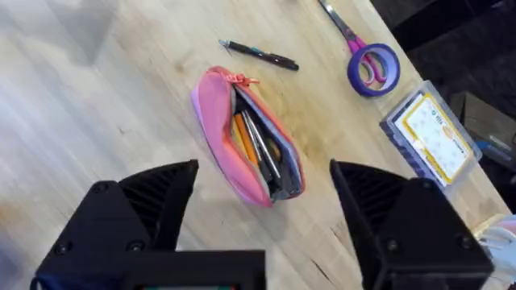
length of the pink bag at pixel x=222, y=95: 0.222 m
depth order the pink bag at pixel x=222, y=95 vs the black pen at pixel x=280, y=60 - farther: the black pen
